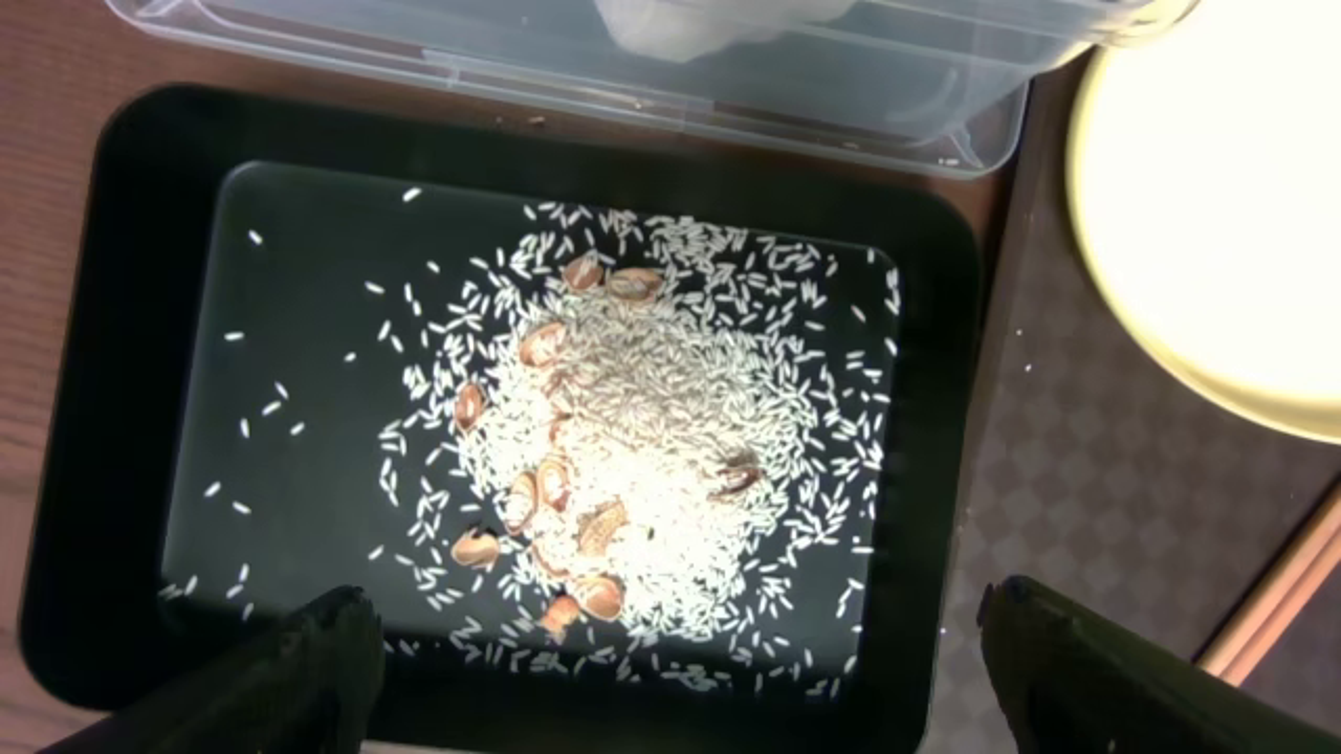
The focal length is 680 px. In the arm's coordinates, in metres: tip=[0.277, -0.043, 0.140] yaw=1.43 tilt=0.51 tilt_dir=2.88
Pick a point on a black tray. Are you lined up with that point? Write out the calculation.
Black tray: pixel (110, 646)
Where the gripper would land: (644, 495)
Gap right in the image ~ -0.170 m
Gap up in the image ~ -0.046 m
Image right, in the arm's axes = (cos(yaw), sin(yaw)) = (cos(1.43), sin(1.43)) = (0.140, 0.990)
Image up, in the arm's axes = (-sin(yaw), cos(yaw)) = (-0.990, 0.140)
Move = gap right * image right + gap up * image up = -0.170 * (0.140, 0.990) + (-0.046) * (-0.990, 0.140) = (0.022, -0.175) m
Target = tip + move = (0.277, -0.043) + (0.022, -0.175) = (0.299, -0.218) m
Length of the move = sqrt(0.022**2 + (-0.175)**2) = 0.176 m
Lined up (within 0.02 m)? 0.176 >= 0.02, so no
